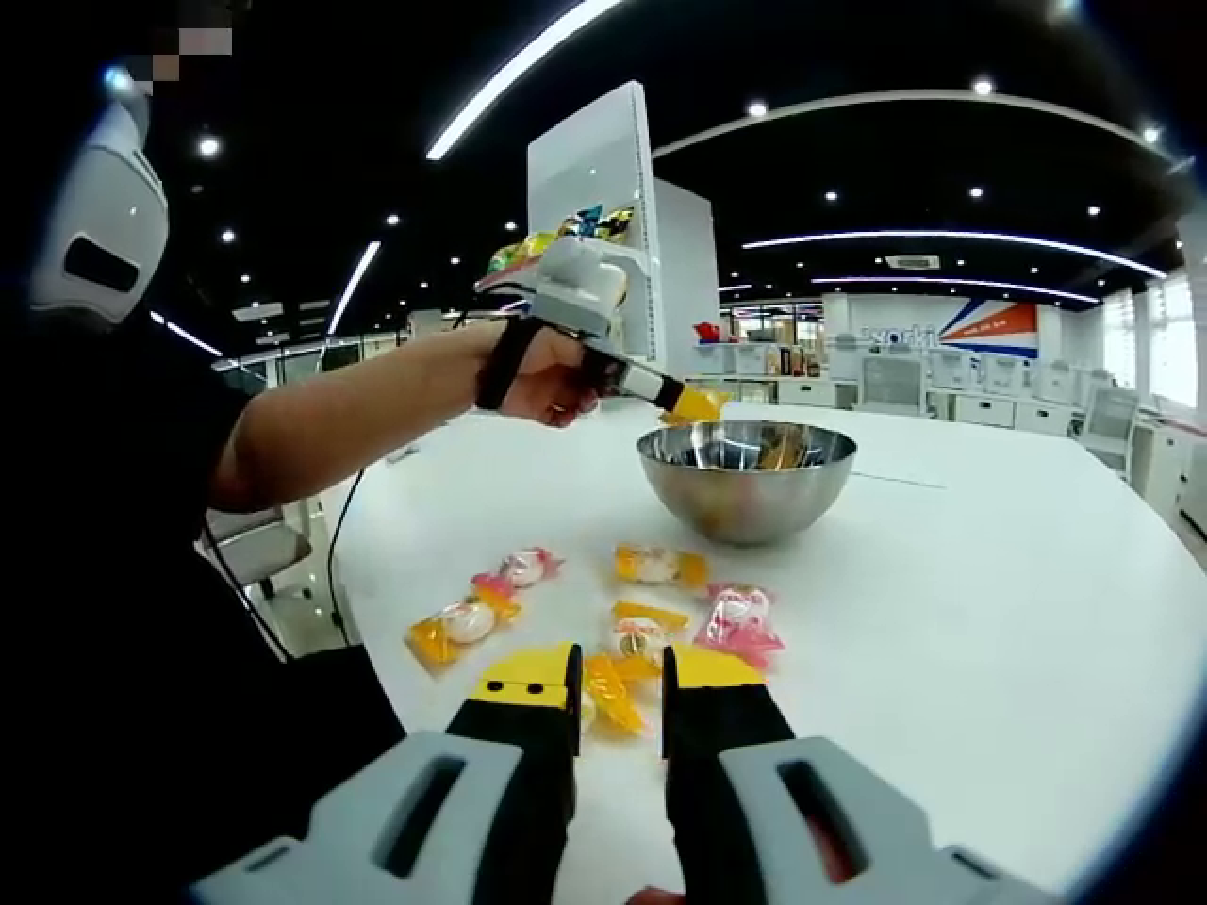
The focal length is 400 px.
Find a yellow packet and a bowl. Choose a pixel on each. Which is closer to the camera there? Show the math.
Yellow packet: at (638, 564), depth: about 28.8 cm
Bowl: at (744, 481), depth: about 26.0 cm
Comparison: 26.0 < 28.8
Closer to the camera: bowl
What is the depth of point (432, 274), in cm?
523.4
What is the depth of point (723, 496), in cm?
27.3
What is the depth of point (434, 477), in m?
0.627
